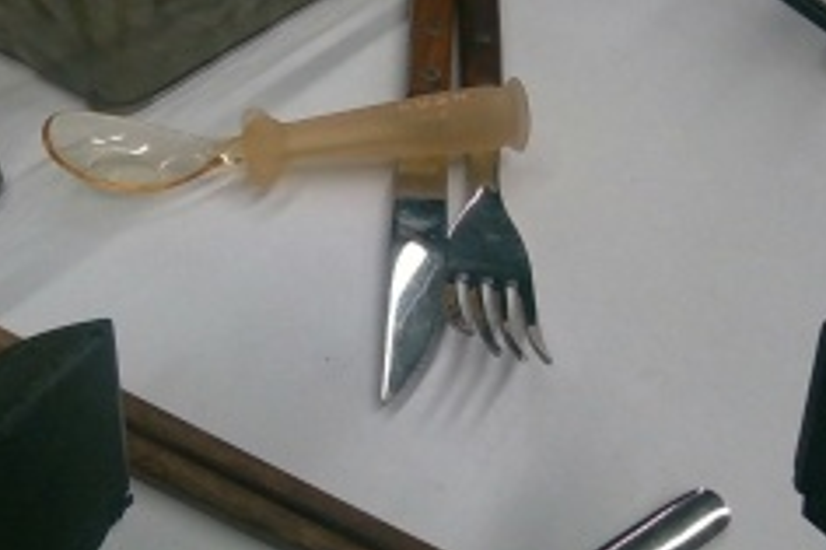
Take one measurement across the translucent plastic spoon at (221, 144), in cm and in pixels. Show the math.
True size ≈ 12.9 cm
Opposite edges: (51, 156), (526, 123)
Size in pixels = √((526 - 51)² + (156 - 123)²) = 476 px
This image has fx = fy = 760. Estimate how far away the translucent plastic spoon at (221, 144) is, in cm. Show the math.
Distance = focal length · true size / size in pixels = 760 · 12.9 / 476 = 20.6 cm
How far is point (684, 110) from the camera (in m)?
0.259
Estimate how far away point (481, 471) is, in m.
0.161
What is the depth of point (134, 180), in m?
0.205
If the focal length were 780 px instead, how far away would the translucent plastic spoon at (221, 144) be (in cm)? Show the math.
Distance = focal length · true size / size in pixels = 780 · 12.9 / 476 = 21.1 cm
